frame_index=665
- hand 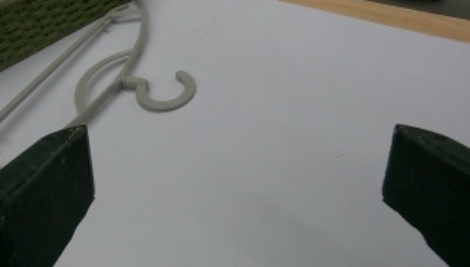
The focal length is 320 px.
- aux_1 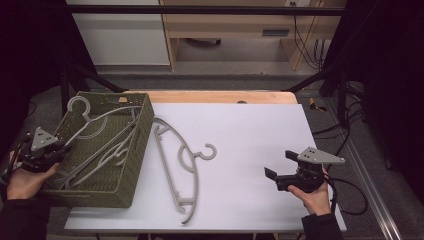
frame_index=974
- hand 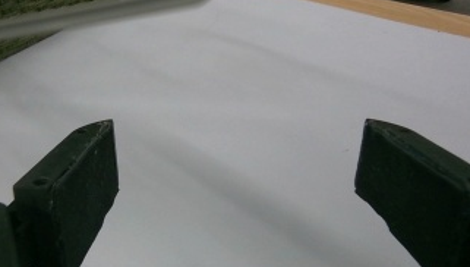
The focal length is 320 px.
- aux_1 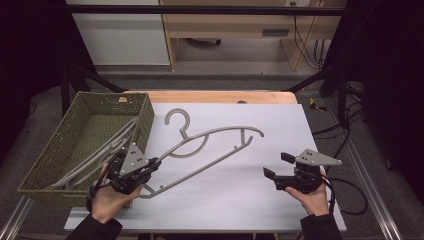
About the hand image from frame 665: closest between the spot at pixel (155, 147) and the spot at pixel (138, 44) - The spot at pixel (155, 147)
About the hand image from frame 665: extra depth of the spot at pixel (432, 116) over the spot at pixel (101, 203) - 1.8 inches
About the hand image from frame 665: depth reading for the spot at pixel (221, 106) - 12.5 inches
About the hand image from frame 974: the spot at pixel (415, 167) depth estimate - 3.2 inches
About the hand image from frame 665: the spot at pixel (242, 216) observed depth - 9.3 inches
